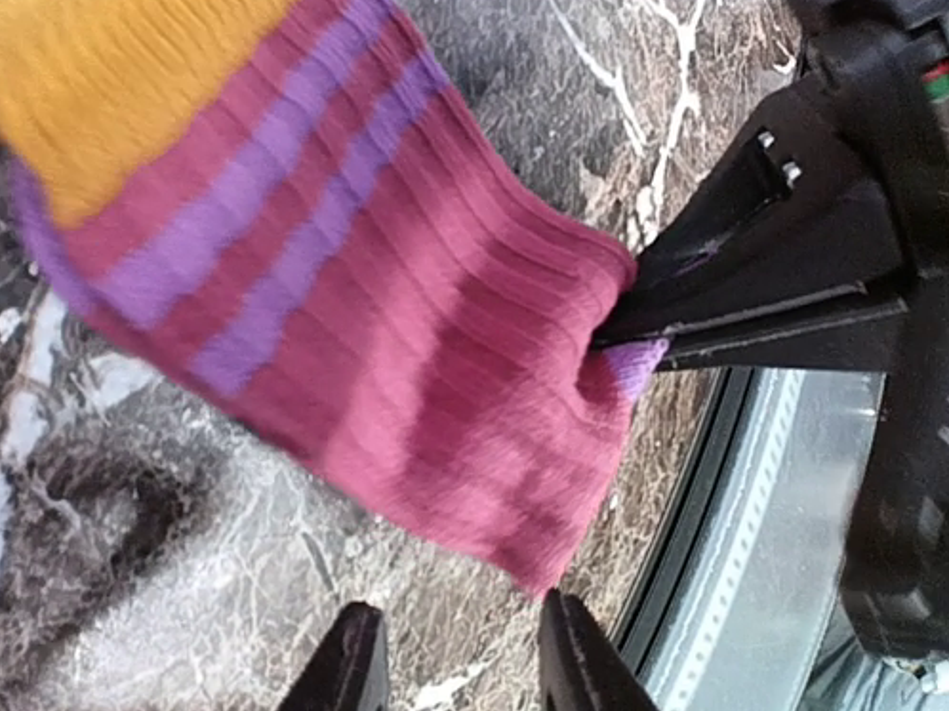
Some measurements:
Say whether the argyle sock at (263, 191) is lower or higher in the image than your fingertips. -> Higher.
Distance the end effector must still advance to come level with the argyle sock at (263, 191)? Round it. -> Around 0.05m.
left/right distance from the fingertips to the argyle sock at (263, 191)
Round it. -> Left 0.03m.
